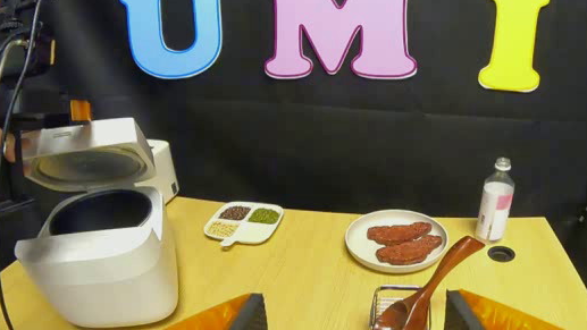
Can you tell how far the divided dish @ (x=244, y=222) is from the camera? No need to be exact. about 81 cm
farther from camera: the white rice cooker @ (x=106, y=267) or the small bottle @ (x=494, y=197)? the small bottle
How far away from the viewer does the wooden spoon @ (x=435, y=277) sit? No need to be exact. about 41 cm
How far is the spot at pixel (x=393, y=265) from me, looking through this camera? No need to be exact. about 61 cm
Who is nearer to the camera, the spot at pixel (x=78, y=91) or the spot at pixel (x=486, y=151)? the spot at pixel (x=486, y=151)
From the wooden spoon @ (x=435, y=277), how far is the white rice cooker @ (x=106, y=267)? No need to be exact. about 43 cm
